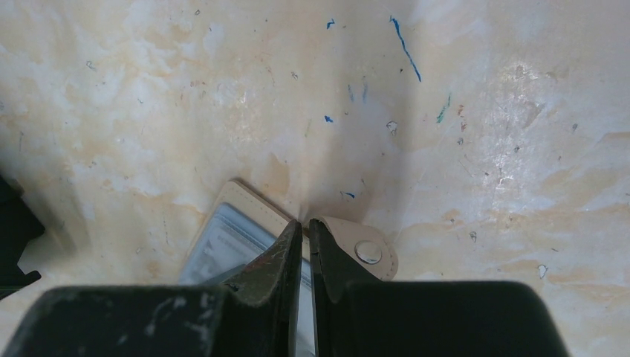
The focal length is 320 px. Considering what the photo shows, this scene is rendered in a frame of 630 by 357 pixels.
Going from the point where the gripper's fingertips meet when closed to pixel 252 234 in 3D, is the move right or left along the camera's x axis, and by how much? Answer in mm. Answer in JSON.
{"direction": "left", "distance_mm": 27}

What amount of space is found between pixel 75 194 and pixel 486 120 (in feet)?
0.747

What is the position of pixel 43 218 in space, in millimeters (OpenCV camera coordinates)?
(-184, 26, 215)

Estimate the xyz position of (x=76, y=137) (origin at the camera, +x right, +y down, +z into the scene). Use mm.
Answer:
(-134, -24, 179)

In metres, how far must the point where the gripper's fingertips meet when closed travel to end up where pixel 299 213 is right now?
0.008

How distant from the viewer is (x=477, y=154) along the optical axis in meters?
0.121

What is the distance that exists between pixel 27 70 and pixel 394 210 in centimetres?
20.4

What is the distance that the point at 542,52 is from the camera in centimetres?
10.3

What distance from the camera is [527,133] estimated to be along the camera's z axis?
113mm

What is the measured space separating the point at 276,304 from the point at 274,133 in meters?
0.084

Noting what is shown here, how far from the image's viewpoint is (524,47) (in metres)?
0.104

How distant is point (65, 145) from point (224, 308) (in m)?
0.199

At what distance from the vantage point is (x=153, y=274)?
0.203 meters

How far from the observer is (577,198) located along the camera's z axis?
0.116 m

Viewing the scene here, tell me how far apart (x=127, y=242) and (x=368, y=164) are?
0.160 meters

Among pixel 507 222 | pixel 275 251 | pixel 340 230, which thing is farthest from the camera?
pixel 340 230

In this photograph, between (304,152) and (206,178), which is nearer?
(304,152)

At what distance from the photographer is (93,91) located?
0.534ft

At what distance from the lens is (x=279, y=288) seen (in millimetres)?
79

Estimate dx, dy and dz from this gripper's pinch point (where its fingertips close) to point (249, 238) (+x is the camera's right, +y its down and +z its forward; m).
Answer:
(-0.028, 0.008, 0.011)

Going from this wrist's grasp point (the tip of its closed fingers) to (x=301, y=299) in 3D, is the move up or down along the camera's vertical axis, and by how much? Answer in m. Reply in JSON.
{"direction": "down", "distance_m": 0.041}

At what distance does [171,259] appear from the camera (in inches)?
7.59

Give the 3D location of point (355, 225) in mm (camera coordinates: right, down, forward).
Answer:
(18, 21, 147)

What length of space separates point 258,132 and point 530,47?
0.106 meters

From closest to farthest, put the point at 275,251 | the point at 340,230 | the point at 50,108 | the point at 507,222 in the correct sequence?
the point at 275,251 < the point at 507,222 < the point at 340,230 < the point at 50,108

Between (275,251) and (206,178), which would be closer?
(275,251)

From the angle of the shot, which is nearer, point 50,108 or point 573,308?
point 573,308
